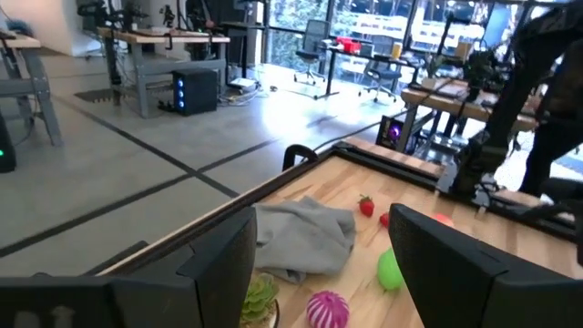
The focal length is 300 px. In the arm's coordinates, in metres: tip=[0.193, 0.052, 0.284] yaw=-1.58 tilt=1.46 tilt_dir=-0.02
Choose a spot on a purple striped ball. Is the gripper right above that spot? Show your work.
Purple striped ball: at (326, 310)
Going straight down, the gripper lands: below the image
Error right in the image ≈ 0.071 m
Error up in the image ≈ 0.168 m
Image right, in the arm's axes = (cos(yaw), sin(yaw)) = (cos(-1.58), sin(-1.58)) = (-0.009, -1.000)
Image up, in the arm's axes = (-sin(yaw), cos(yaw)) = (1.000, -0.009)
Move = error right × image right + error up × image up = 0.071 × (-0.009, -1.000) + 0.168 × (1.000, -0.009) = (0.167, -0.073) m
Target = tip + move = (0.193, 0.052) + (0.167, -0.073) = (0.360, -0.021) m
Length of the move = √(0.167² + (-0.073)²) = 0.182 m
Lined up (within 0.02 m)? 0.182 ≥ 0.02, so no
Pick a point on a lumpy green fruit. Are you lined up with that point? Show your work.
Lumpy green fruit: at (389, 276)
Going straight down, the gripper lands: below the image
Error right in the image ≈ 0.177 m
Error up in the image ≈ 0.242 m
Image right, in the arm's axes = (cos(yaw), sin(yaw)) = (cos(-1.58), sin(-1.58)) = (-0.009, -1.000)
Image up, in the arm's axes = (-sin(yaw), cos(yaw)) = (1.000, -0.009)
Move = error right × image right + error up × image up = 0.177 × (-0.009, -1.000) + 0.242 × (1.000, -0.009) = (0.240, -0.179) m
Target = tip + move = (0.193, 0.052) + (0.240, -0.179) = (0.433, -0.127) m
Length of the move = √(0.240² + (-0.179)²) = 0.299 m
Lined up (within 0.02 m)? 0.299 ≥ 0.02, so no
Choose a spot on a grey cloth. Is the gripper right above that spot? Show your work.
Grey cloth: at (306, 230)
Going straight down, the gripper lands: below the image
Error right in the image ≈ 0.047 m
Error up in the image ≈ 0.306 m
Image right, in the arm's axes = (cos(yaw), sin(yaw)) = (cos(-1.58), sin(-1.58)) = (-0.009, -1.000)
Image up, in the arm's axes = (-sin(yaw), cos(yaw)) = (1.000, -0.009)
Move = error right × image right + error up × image up = 0.047 × (-0.009, -1.000) + 0.306 × (1.000, -0.009) = (0.306, -0.050) m
Target = tip + move = (0.193, 0.052) + (0.306, -0.050) = (0.499, 0.002) m
Length of the move = √(0.306² + (-0.050)²) = 0.310 m
Lined up (within 0.02 m)? 0.310 ≥ 0.02, so no
